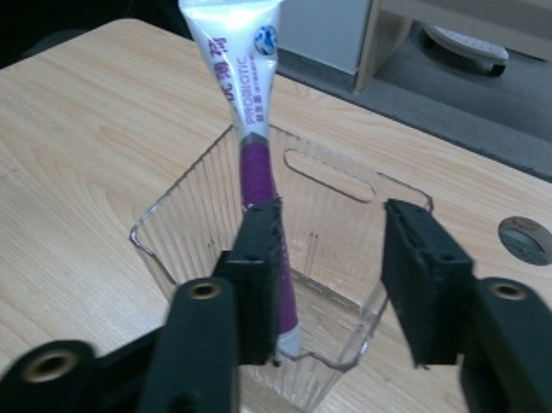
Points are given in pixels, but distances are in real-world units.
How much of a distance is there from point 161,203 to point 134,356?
0.392ft

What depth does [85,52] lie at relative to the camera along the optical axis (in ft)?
1.502

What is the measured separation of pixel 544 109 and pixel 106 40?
1586 millimetres

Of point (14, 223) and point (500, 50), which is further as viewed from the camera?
point (500, 50)

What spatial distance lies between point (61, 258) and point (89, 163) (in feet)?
0.319

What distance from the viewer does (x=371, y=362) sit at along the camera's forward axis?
23.4 centimetres

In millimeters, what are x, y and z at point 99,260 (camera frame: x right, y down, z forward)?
(-127, 39, 281)

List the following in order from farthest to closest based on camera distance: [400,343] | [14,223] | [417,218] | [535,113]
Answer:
1. [535,113]
2. [14,223]
3. [400,343]
4. [417,218]

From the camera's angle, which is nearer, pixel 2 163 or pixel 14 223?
pixel 14 223

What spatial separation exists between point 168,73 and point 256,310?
414mm

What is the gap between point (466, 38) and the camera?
4.969ft

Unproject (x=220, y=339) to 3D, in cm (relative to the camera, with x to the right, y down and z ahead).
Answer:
(-0.8, 2.0, 5.8)

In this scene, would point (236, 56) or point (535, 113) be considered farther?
point (535, 113)

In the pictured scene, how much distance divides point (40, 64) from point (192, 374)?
49.4cm

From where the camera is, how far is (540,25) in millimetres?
993

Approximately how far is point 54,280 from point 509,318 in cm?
28.6

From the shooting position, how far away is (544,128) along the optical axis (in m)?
1.330

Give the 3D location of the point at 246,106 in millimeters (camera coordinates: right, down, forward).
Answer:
(-13, -44, 168)

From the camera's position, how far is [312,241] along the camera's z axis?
0.241 m

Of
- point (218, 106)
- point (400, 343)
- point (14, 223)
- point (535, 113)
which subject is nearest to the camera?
point (400, 343)

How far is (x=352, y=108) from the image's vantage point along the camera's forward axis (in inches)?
16.06

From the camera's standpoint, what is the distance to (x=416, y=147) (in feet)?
1.205

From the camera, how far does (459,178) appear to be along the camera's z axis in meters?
0.341
